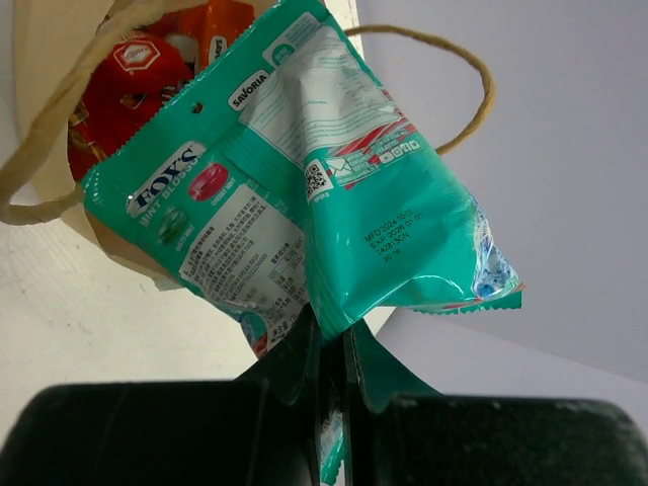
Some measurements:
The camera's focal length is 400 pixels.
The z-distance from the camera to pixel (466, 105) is 56 cm.
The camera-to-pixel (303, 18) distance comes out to 17 cm.
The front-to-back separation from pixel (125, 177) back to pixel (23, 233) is 13 cm.
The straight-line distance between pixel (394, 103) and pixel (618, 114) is 45 cm.
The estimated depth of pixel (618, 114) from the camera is 46 cm.
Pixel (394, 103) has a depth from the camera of 15 cm.
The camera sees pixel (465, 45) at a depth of 51 cm.
